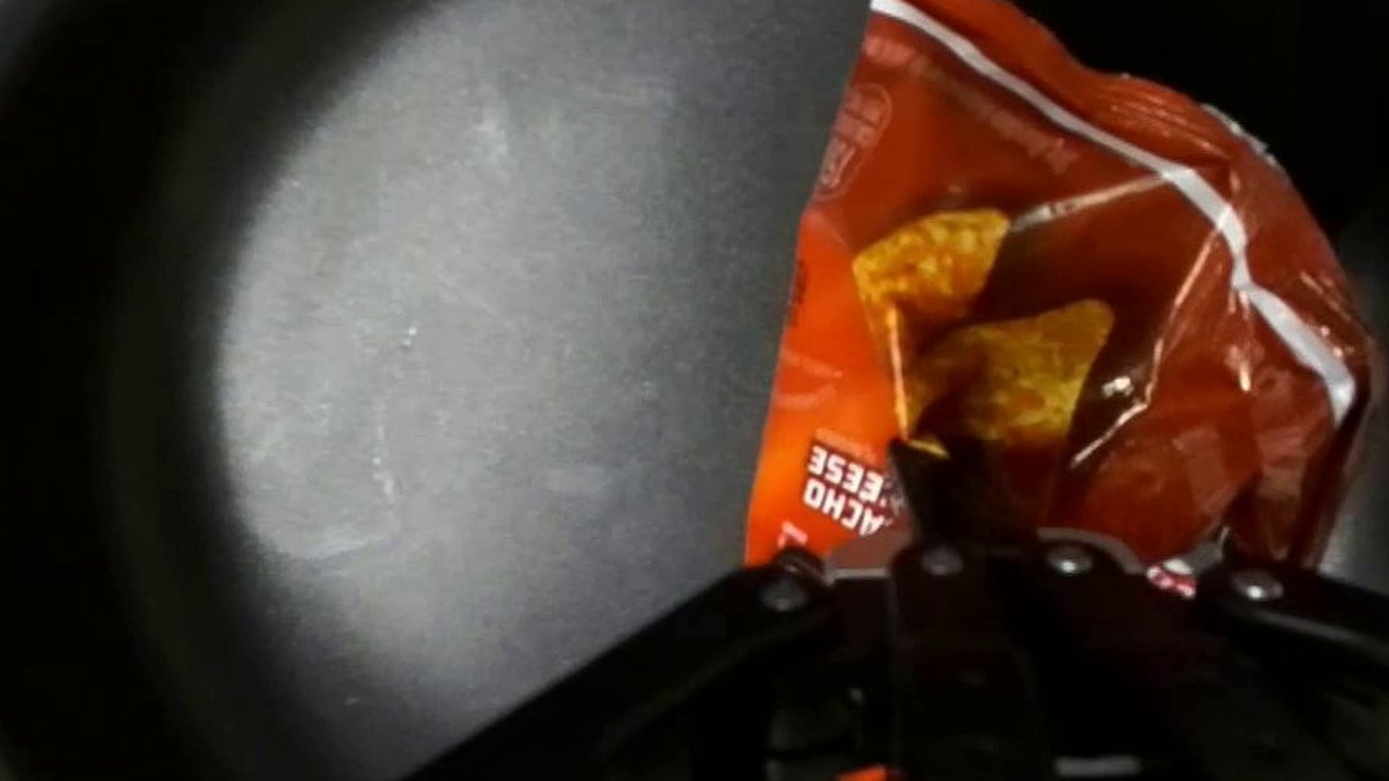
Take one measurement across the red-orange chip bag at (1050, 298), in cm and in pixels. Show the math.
Real size ≈ 8.3 cm
Opposite edges: (797, 254), (1377, 357)
Apparent size = √((1377 - 797)² + (357 - 254)²) = 589 px
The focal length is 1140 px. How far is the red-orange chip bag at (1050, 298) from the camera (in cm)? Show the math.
Distance = focal length × real size / apparent size = 1140 × 8.3 / 589 = 16.1 cm
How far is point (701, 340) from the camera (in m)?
0.214
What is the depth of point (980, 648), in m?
0.104
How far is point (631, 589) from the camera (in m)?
0.233
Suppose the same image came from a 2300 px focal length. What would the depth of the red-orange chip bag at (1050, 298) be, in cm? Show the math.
Distance = focal length × real size / apparent size = 2300 × 8.3 / 589 = 32.4 cm
